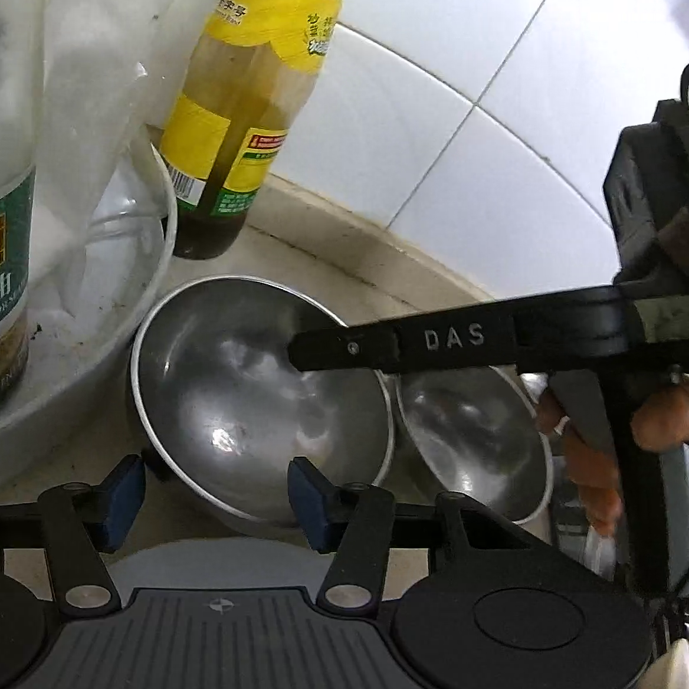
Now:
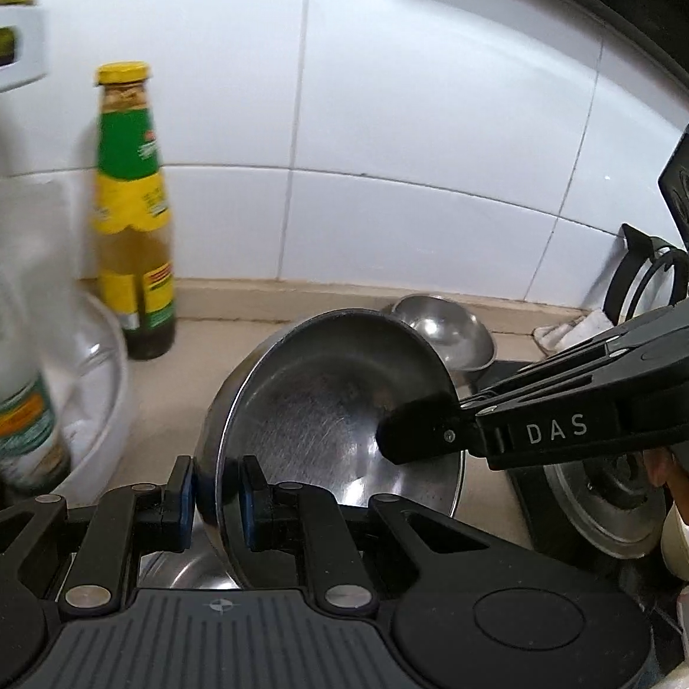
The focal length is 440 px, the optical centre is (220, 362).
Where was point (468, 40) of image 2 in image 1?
out of view
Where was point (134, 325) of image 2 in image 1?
[192, 200]
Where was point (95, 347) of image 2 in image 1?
[128, 204]
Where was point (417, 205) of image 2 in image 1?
[575, 226]
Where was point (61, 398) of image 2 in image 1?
[40, 261]
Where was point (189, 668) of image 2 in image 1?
on the gripper
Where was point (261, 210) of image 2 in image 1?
[413, 134]
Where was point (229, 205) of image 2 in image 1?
[378, 107]
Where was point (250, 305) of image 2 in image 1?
[340, 245]
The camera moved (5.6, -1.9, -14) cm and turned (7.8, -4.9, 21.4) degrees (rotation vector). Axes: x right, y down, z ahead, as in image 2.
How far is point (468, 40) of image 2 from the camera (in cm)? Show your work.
Same point in image 1: out of view, so can't triangulate
Depth by eye ≈ 26.7 cm
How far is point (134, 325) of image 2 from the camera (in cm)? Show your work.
Same point in image 1: (192, 200)
Lens distortion: too large to triangulate
Depth by eye ≈ 39.1 cm
